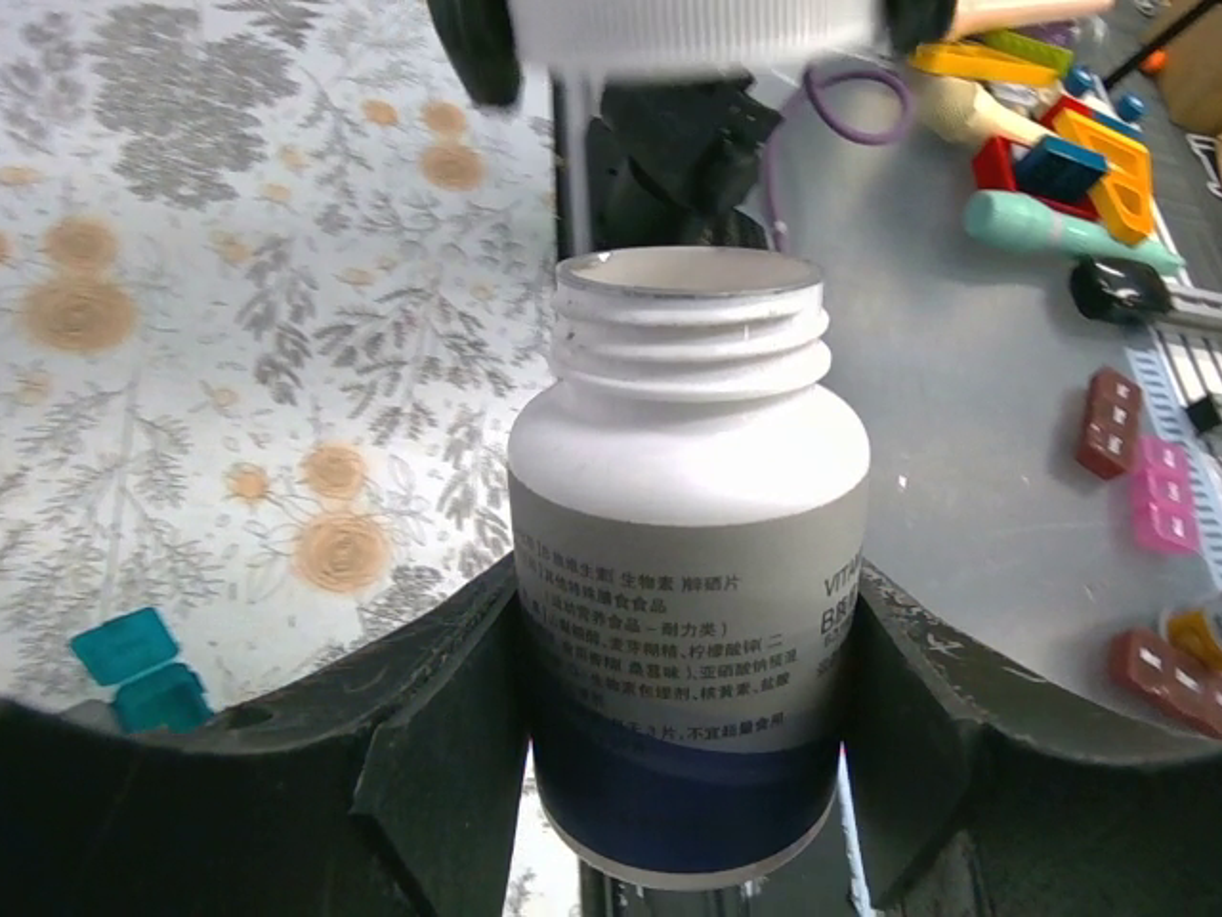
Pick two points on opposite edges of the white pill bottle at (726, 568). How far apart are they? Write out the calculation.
True size ≈ 4.5 cm
Edges: (518, 568), (858, 568)
Apparent size = 858 - 518 = 340 px
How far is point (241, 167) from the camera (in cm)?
45.9
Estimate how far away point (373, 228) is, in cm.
47.3
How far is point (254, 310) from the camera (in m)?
0.42
